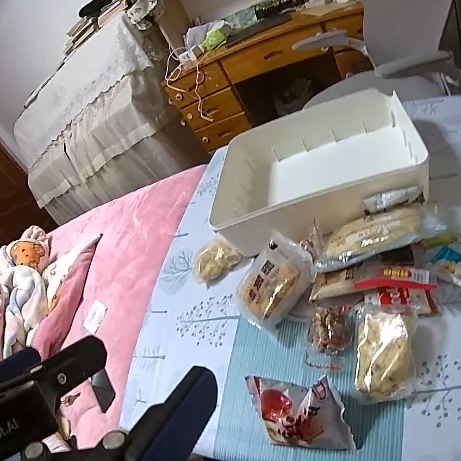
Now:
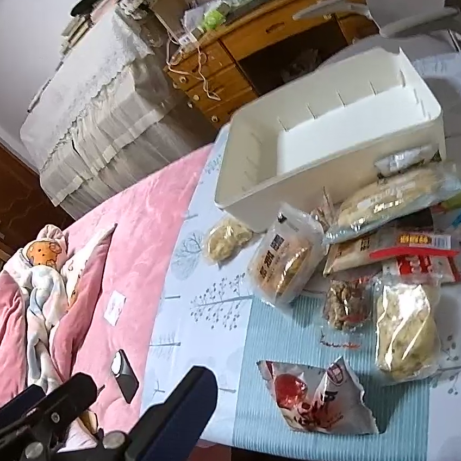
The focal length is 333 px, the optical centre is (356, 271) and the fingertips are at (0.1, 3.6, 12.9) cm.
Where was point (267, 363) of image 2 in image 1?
[254, 379]
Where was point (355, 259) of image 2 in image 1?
[340, 288]
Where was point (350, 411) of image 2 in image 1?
[330, 427]
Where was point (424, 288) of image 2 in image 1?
[403, 318]
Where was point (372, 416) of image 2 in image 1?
[350, 432]
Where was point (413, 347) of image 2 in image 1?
[390, 370]
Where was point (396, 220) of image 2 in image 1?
[380, 254]
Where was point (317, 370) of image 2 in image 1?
[300, 388]
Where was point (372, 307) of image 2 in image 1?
[353, 333]
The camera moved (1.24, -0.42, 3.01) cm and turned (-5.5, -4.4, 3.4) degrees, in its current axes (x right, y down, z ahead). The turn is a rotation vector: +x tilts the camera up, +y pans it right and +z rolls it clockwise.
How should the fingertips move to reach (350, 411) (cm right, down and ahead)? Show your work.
Same point in image 1: (330, 427)
Lens distortion: too large to triangulate
Estimated depth ≈ 28.8 cm
Right of the camera ≈ -0.5 cm
Down from the camera ≈ 13.0 cm
From the fingertips = (right, down, depth) − fingertips = (-0.5, 13.0, 28.8) − (0.1, 3.6, 12.9) = (-0.6, 9.4, 15.9) cm
Between the fingers? no
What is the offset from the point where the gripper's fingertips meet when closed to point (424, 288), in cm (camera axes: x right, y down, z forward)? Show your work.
Same point in image 1: (403, 318)
Lens distortion: small
Corrected for the turn = (403, 318) rotated by (5.5, 4.4, -3.4) degrees = (431, 283)
Disparity in x = 431 − 424 = 7 px, too small to triangulate
Estimated depth ≈ 31.5 cm
Right of the camera ≈ 6.6 cm
Down from the camera ≈ 1.7 cm
From the fingertips = (right, down, depth) − fingertips = (6.6, 1.7, 31.5) − (0.1, 3.6, 12.9) = (6.5, -1.9, 18.6) cm
Between the fingers? no
